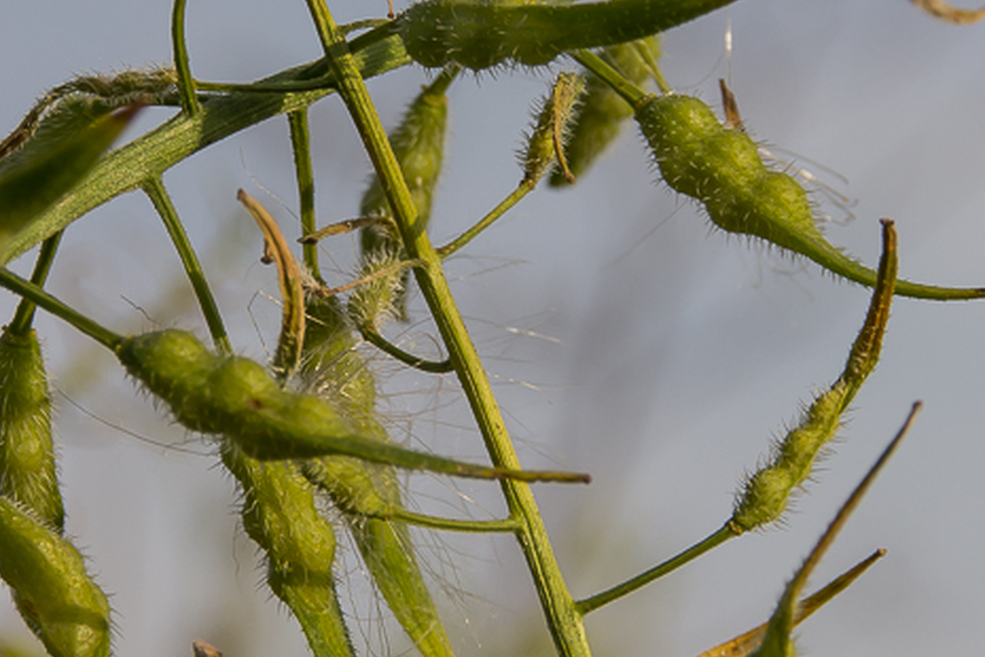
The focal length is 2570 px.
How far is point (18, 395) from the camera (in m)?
0.176
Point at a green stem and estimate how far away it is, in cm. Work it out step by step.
Pixel: (187, 259)
Opposite edges: (151, 176), (227, 354)
Size in the image = √((227 - 151)² + (354 - 176)²) = 194 px
Actual size ≈ 1.3 cm
Distance from the camera = focal length · actual size / size in the image = 2570 · 1.3 / 194 = 17.2 cm
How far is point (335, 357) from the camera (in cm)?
18.4
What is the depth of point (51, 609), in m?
0.171
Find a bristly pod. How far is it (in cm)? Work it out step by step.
Pixel: (272, 410)
Opposite edges: (119, 359), (581, 482)
Size in the image = √((581 - 119)² + (482 - 359)²) = 478 px
Actual size ≈ 2.9 cm
Distance from the camera = focal length · actual size / size in the image = 2570 · 2.9 / 478 = 15.6 cm
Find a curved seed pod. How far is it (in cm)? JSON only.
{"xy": [375, 494], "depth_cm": 17.5}
